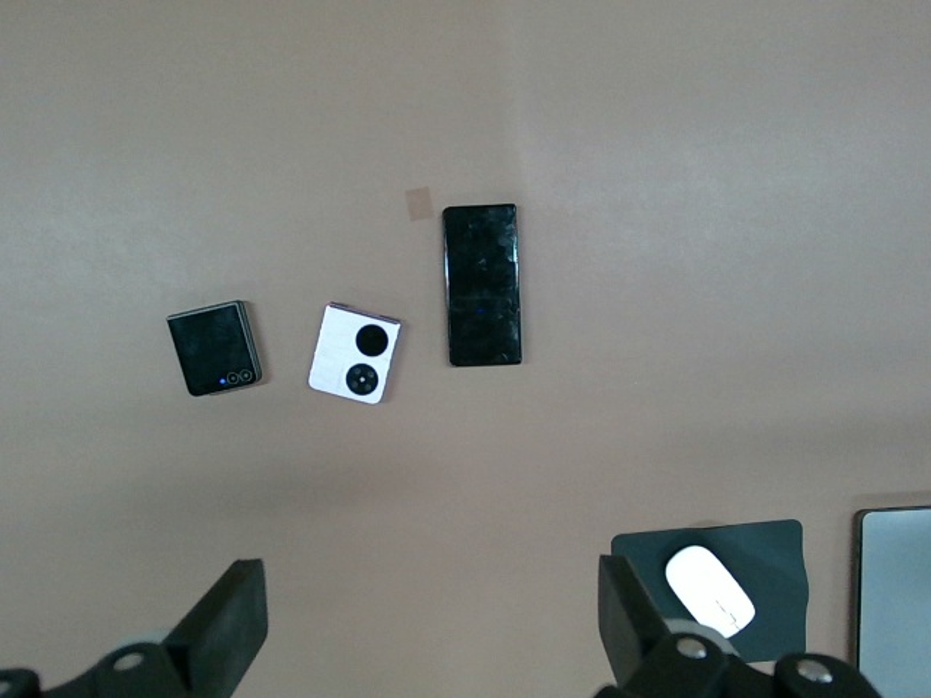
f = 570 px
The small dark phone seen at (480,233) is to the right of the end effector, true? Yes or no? yes
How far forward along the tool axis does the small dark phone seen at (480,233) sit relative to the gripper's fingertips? about 39.8 centimeters
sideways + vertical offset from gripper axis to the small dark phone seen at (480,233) 2.0 centimeters to the right and 14.6 centimeters up
